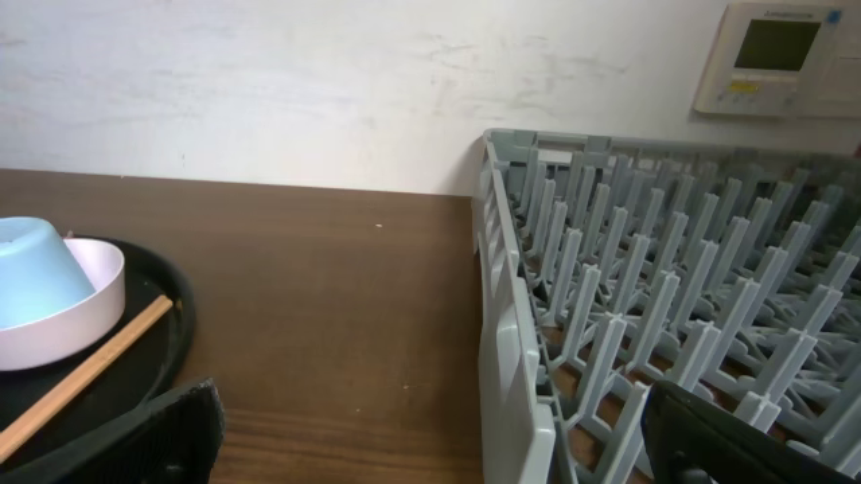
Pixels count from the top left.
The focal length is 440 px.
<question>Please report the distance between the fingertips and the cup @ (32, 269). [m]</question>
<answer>0.335 meters.</answer>
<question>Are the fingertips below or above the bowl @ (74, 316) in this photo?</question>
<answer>Below.</answer>
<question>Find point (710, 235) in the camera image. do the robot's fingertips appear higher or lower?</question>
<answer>Lower.</answer>
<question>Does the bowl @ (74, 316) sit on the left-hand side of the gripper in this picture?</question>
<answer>Yes.</answer>
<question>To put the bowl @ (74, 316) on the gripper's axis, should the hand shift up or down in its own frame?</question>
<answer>Down.</answer>
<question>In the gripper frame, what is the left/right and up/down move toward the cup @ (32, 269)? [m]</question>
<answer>Left by 0.270 meters, then down by 0.069 meters.</answer>
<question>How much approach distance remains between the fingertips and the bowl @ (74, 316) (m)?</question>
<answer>0.181 meters.</answer>
